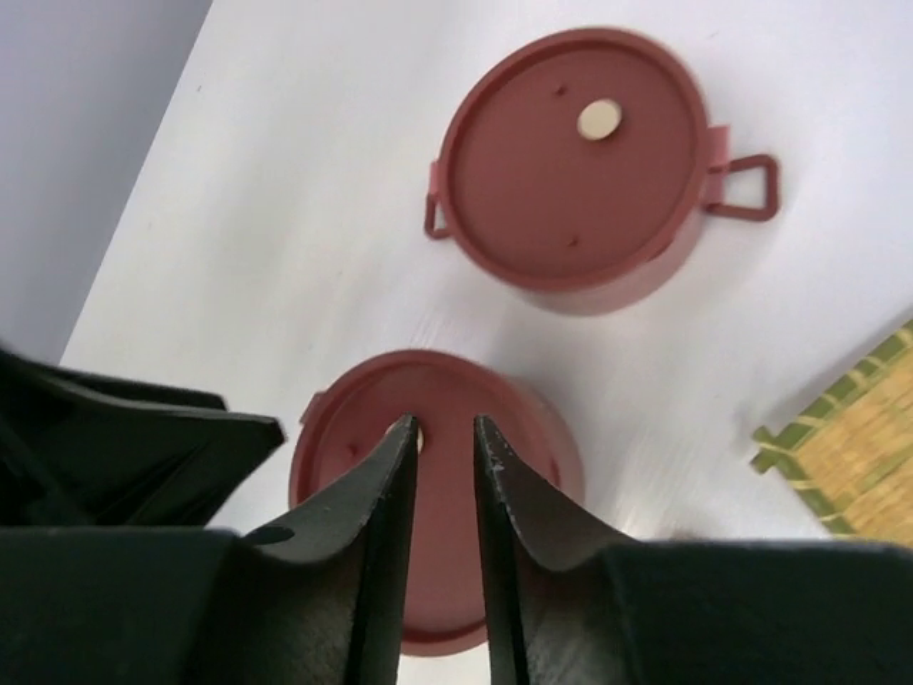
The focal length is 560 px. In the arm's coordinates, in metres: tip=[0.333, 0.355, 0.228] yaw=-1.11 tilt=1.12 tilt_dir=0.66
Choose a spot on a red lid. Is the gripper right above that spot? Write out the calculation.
Red lid: pixel (565, 193)
Going straight down, the gripper lands at: (548, 441)
Offset right in the image ≈ 0.010 m
Offset up in the image ≈ 0.131 m
Image right, in the arm's axes = (cos(yaw), sin(yaw)) = (cos(-1.11), sin(-1.11)) = (0.445, -0.896)
Image up, in the arm's axes = (-sin(yaw), cos(yaw)) = (0.896, 0.445)
Move = offset right × image right + offset up × image up = 0.010 × (0.445, -0.896) + 0.131 × (0.896, 0.445) = (0.122, 0.049) m
Goal = tip + move = (0.333, 0.355) + (0.122, 0.049) = (0.455, 0.404) m
Length of the move = √(0.122² + 0.049²) = 0.131 m
Lined up (within 0.02 m)? 0.131 ≥ 0.02, so no
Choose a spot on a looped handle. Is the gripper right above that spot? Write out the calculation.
Looped handle: pixel (765, 163)
Going straight down, the gripper lands at: (548, 441)
Offset right in the image ≈ 0.115 m
Offset up in the image ≈ 0.157 m
Image right, in the arm's axes = (cos(yaw), sin(yaw)) = (cos(-1.11), sin(-1.11)) = (0.445, -0.896)
Image up, in the arm's axes = (-sin(yaw), cos(yaw)) = (0.896, 0.445)
Move = offset right × image right + offset up × image up = 0.115 × (0.445, -0.896) + 0.157 × (0.896, 0.445) = (0.192, -0.033) m
Goal = tip + move = (0.333, 0.355) + (0.192, -0.033) = (0.525, 0.322) m
Length of the move = √(0.192² + (-0.033)²) = 0.195 m
Lined up (within 0.02 m)? 0.195 ≥ 0.02, so no
